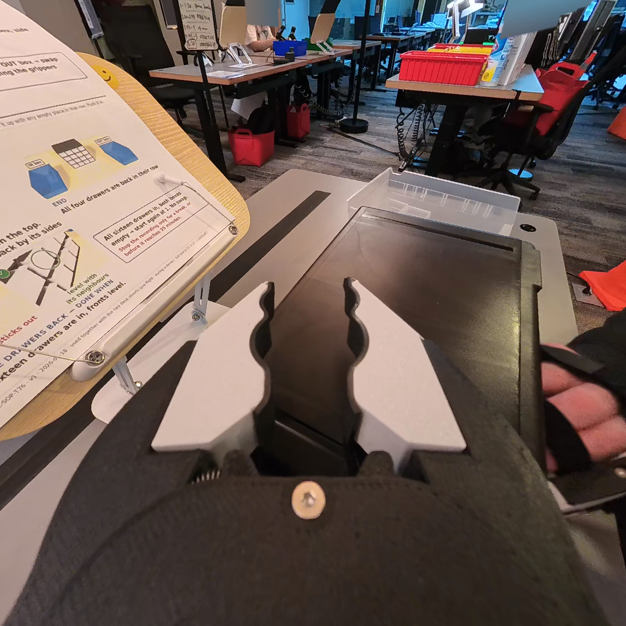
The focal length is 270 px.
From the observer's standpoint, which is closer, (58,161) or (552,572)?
(552,572)

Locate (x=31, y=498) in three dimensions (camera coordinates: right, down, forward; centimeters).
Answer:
(-30.1, 19.8, 28.6)

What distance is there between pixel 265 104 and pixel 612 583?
3670 mm

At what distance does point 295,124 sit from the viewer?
311.0 centimetres

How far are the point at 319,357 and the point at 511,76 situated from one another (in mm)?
2025

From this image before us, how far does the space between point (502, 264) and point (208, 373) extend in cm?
23.3

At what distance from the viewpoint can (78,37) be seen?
337.2cm

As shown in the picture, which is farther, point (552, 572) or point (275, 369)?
point (275, 369)

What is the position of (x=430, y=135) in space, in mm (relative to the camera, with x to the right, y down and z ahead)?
(1483, -2248, 3426)

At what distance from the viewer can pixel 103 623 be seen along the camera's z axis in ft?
0.12

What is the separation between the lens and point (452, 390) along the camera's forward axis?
0.246 ft

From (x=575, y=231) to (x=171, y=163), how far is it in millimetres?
2623

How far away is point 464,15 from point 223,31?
2356mm

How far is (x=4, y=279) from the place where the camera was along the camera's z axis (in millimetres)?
189

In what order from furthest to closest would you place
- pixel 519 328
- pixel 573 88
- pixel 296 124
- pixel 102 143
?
pixel 296 124, pixel 573 88, pixel 102 143, pixel 519 328

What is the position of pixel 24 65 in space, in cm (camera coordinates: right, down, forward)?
(-25.4, -21.8, 23.5)

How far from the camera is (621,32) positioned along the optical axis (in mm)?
3904

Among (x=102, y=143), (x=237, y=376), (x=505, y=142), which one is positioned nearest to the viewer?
(x=237, y=376)

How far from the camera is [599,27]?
1844 mm

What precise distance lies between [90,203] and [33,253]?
66 mm

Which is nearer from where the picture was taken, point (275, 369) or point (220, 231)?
point (275, 369)

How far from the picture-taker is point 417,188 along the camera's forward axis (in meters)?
0.63

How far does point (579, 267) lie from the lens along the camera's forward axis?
1655mm
